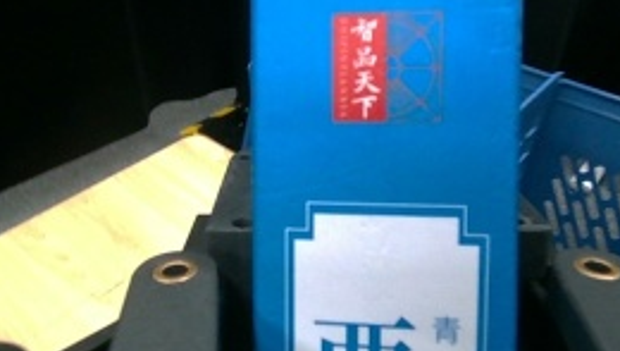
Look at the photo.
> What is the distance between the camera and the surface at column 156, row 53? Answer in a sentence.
The estimated depth of the surface at column 156, row 53 from the camera is 157.3 centimeters.
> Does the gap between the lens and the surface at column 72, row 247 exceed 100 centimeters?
No.
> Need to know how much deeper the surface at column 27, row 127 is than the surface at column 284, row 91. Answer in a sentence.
Taking the surface at column 284, row 91 as the reference, the surface at column 27, row 127 is farther away by 133.3 centimeters.
